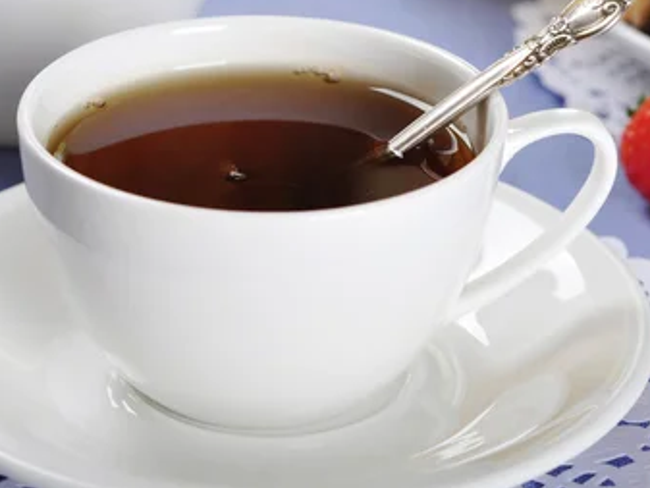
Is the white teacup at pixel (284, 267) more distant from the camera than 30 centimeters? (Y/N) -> Y.
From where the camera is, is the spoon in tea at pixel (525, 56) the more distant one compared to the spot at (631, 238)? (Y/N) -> N.
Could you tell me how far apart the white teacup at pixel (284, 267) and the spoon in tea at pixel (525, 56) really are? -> Roughly 7.0 centimeters.
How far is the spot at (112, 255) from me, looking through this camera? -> Roughly 40.3 centimeters.
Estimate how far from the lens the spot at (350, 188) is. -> Roughly 42.4 centimeters.
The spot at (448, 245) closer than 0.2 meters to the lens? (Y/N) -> N.
